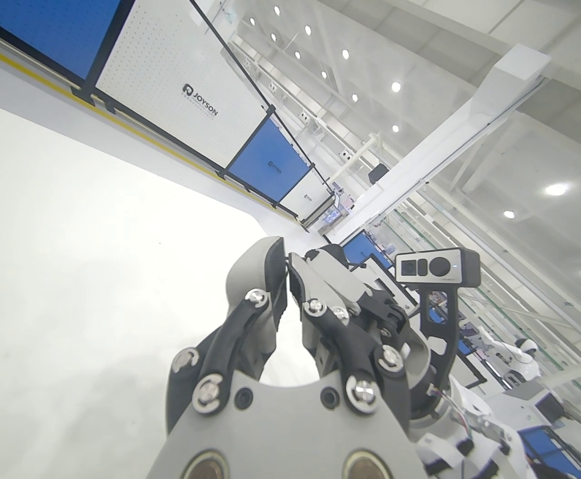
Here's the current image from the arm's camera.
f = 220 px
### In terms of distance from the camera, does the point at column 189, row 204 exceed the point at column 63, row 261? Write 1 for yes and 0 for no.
1

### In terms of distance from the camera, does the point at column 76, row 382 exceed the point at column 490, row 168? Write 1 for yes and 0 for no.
0

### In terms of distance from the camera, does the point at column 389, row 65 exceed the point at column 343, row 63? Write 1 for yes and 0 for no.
0

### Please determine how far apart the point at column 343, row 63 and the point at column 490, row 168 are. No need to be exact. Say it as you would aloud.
three hundred thirty centimetres

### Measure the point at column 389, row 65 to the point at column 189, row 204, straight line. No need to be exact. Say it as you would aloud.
four hundred forty-nine centimetres

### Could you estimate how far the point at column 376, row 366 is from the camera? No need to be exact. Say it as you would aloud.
seven centimetres

